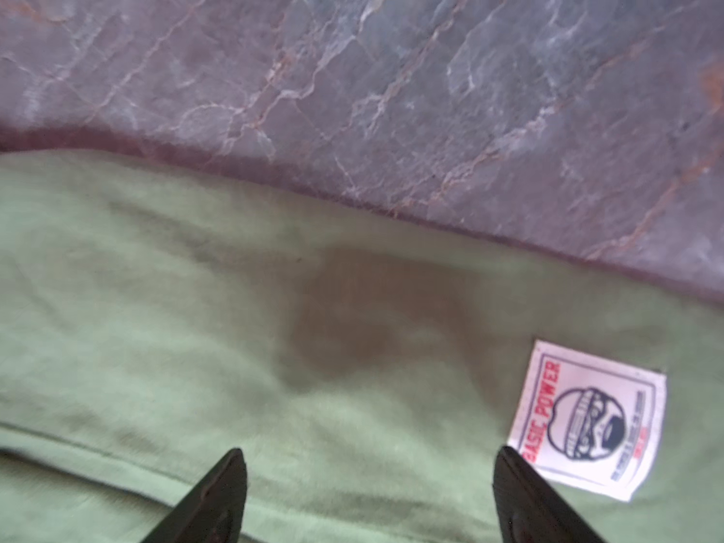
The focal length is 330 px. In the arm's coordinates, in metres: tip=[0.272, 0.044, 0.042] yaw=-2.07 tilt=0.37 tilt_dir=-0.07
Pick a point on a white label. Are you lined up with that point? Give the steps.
White label: pixel (586, 430)
Spot straight below the gripper: (373, 418)
Offset right in the picture ≈ 0.076 m
Offset up in the picture ≈ -0.001 m
Picture right, in the arm's axes = (cos(yaw), sin(yaw)) = (cos(-2.07), sin(-2.07)) = (-0.479, -0.878)
Picture up, in the arm's axes = (-sin(yaw), cos(yaw)) = (0.878, -0.479)
Move = offset right × picture right + offset up × picture up = 0.076 × (-0.479, -0.878) + (-0.001) × (0.878, -0.479) = (-0.037, -0.066) m
Target = tip + move = (0.272, 0.044) + (-0.037, -0.066) = (0.235, -0.022) m
Distance to move = √((-0.037)² + (-0.066)²) = 0.076 m
Lined up (within 0.02 m)? 0.076 ≥ 0.02, so no
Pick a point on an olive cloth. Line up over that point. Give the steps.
Olive cloth: pixel (150, 317)
Spot straight below the gripper: (373, 418)
Offset right in the picture ≈ -0.080 m
Offset up in the picture ≈ 0.035 m
Picture right, in the arm's axes = (cos(yaw), sin(yaw)) = (cos(-2.07), sin(-2.07)) = (-0.479, -0.878)
Picture up, in the arm's axes = (-sin(yaw), cos(yaw)) = (0.878, -0.479)
Move = offset right × picture right + offset up × picture up = -0.080 × (-0.479, -0.878) + 0.035 × (0.878, -0.479) = (0.069, 0.053) m
Target = tip + move = (0.272, 0.044) + (0.069, 0.053) = (0.341, 0.097) m
Distance to move = √(0.069² + 0.053²) = 0.087 m
Lined up to begin with (within 0.02 m)? 0.087 ≥ 0.02, so no
